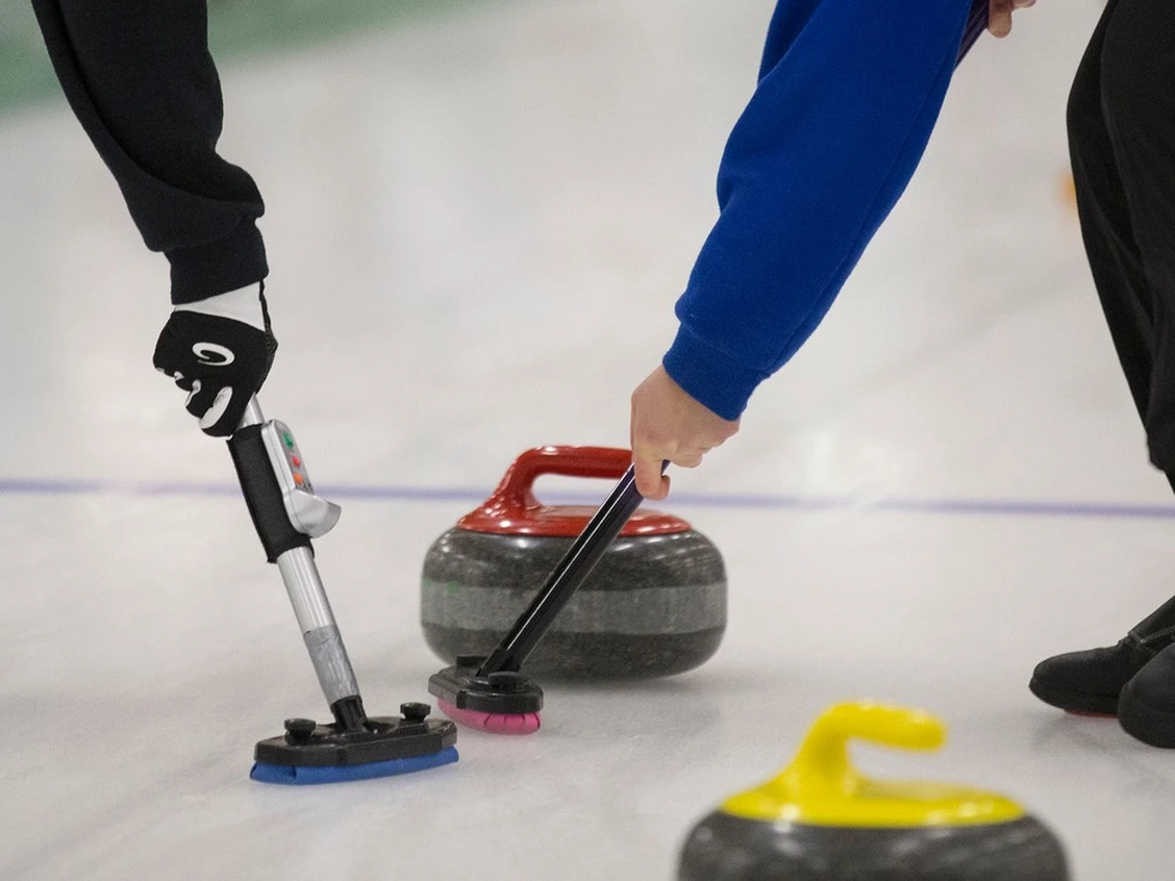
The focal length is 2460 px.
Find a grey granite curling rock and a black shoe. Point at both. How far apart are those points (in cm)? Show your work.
Grey granite curling rock: at (608, 606), depth ≈ 256.2 cm
Black shoe: at (1089, 677), depth ≈ 245.1 cm
Offset across the image ≈ 48.1 cm
Depth offset = 256.2 - 245.1 = 11.1 cm
Straight-line distance = sqrt(offset across the image^2 + depth offset^2) = sqrt(48.1^2 + 11.1^2) = 49.4 cm
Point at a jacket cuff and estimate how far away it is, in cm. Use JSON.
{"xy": [709, 375], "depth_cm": 206.4}
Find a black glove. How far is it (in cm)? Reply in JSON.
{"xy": [218, 356], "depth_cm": 218.9}
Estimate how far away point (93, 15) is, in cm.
211.9
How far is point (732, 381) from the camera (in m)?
2.060
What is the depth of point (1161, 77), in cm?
228.3
